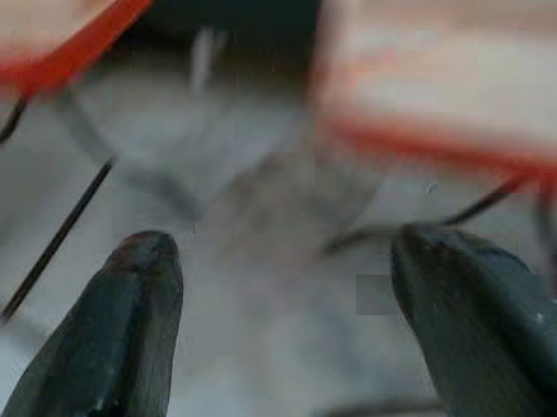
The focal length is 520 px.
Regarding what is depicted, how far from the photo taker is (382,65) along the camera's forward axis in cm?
19.8

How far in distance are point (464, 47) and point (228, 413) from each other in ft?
2.519

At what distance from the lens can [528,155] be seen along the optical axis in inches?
7.21

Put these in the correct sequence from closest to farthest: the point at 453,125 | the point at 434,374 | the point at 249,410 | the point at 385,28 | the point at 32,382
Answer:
the point at 32,382
the point at 434,374
the point at 453,125
the point at 385,28
the point at 249,410

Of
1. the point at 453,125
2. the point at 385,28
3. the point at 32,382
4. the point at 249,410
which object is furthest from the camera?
the point at 249,410

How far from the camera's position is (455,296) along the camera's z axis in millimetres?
79

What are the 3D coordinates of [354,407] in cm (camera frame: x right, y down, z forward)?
(12.6, 33.7, 89.1)

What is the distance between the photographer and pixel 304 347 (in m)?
0.965

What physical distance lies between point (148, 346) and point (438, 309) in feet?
0.154

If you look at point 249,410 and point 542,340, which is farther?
point 249,410

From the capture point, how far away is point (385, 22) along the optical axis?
0.766 ft

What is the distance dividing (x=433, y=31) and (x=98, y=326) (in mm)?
209

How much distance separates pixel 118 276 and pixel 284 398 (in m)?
0.868

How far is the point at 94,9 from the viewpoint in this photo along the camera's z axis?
0.788 ft

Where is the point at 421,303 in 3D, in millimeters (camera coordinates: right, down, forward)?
(25, 17, 94)

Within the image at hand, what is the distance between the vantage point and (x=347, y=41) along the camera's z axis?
0.213m

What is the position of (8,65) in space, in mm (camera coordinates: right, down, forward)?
(-107, -57, 198)

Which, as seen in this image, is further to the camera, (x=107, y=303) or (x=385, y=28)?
(x=385, y=28)

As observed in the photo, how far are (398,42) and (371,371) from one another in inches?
32.32

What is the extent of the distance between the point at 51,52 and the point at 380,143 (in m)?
0.140

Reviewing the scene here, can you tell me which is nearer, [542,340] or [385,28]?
[542,340]

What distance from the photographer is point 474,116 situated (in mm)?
180

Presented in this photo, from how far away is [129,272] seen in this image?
0.075 m
